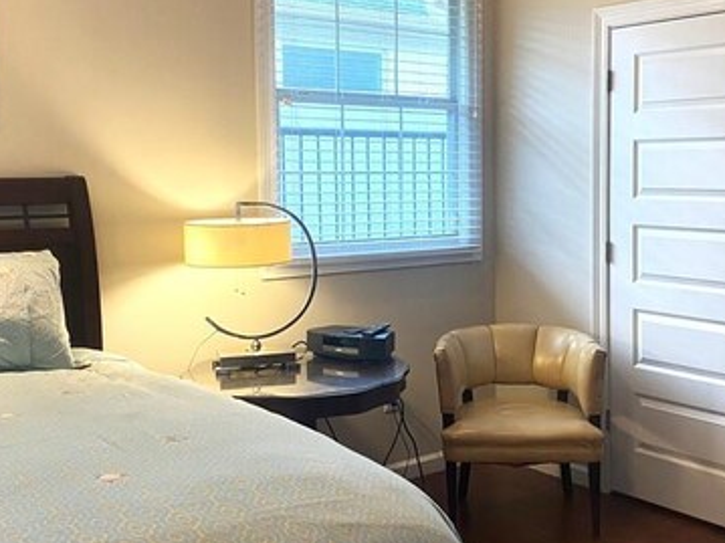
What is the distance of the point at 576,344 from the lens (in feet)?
12.2

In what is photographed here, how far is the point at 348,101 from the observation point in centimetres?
395

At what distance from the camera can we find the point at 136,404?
228cm

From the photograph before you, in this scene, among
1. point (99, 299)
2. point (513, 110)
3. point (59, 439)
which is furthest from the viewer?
point (513, 110)

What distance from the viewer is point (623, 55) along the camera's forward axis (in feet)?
12.3

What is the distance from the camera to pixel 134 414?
2.17m

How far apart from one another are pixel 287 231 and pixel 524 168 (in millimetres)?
1366

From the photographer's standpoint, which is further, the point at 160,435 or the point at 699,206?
the point at 699,206

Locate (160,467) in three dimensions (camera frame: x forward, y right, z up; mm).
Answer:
(1770, -357, -348)

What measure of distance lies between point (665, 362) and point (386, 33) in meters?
1.80

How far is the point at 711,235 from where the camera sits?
348 cm

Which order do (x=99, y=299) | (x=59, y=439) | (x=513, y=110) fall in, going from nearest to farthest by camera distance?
(x=59, y=439)
(x=99, y=299)
(x=513, y=110)

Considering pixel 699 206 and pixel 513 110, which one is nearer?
pixel 699 206

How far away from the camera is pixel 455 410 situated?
3.65m

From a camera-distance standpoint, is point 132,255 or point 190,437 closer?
point 190,437

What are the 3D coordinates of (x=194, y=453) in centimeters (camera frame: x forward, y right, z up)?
(186, -31, -34)

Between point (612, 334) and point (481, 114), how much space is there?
1.19 meters

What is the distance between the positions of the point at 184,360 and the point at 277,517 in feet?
7.02

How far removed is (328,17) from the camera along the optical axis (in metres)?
3.87

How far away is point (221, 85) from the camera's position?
364cm

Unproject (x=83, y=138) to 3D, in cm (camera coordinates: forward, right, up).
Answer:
(337, -95, 46)

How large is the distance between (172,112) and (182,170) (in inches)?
8.5

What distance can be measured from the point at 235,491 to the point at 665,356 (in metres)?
2.52
